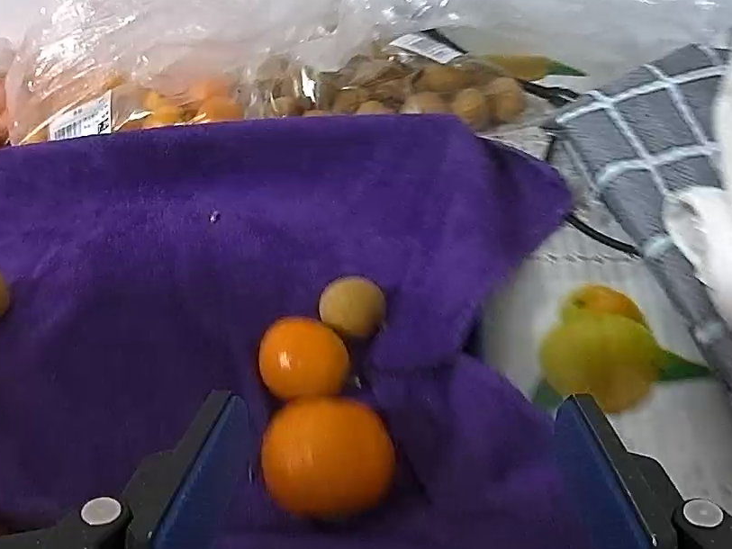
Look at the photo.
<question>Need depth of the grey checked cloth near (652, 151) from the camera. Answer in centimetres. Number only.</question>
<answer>24.0</answer>
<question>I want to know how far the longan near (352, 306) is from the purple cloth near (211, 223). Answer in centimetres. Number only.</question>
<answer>10.6</answer>
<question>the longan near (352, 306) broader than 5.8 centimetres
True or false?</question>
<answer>False.</answer>
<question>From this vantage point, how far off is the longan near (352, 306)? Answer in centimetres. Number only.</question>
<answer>20.9</answer>
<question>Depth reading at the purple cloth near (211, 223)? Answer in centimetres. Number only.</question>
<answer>27.0</answer>
